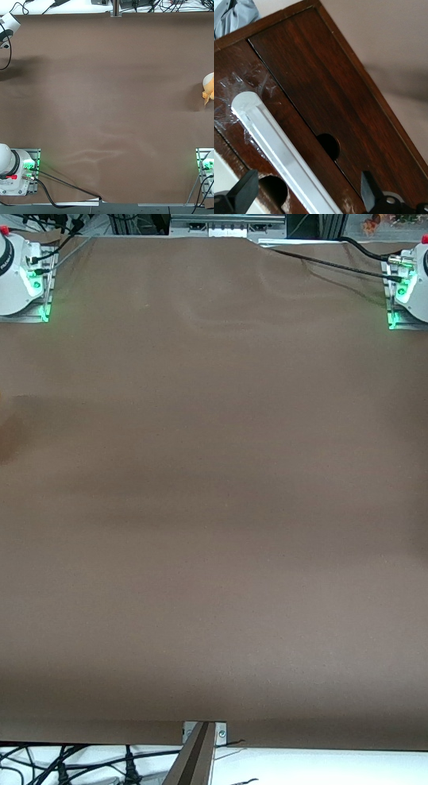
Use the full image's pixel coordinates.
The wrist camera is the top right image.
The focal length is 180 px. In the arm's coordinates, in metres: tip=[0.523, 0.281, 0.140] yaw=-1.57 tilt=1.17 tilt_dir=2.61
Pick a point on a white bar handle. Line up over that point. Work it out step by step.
White bar handle: pixel (272, 137)
Spot straight below the gripper: (410, 75)
Error right in the picture ≈ -0.049 m
Error up in the picture ≈ -0.013 m
Picture right, in the arm's axes = (cos(yaw), sin(yaw)) = (cos(-1.57), sin(-1.57)) = (0.001, -1.000)
Picture up, in the arm's axes = (-sin(yaw), cos(yaw)) = (1.000, 0.001)
Move = error right * picture right + error up * picture up = -0.049 * (0.001, -1.000) + (-0.013) * (1.000, 0.001) = (-0.013, 0.049) m
Goal = tip + move = (0.523, 0.281) + (-0.013, 0.049) = (0.510, 0.330) m
Length of the move = sqrt((-0.013)^2 + 0.049^2) = 0.051 m
Lined up before moving (within 0.02 m)? 0.051 >= 0.02, so no
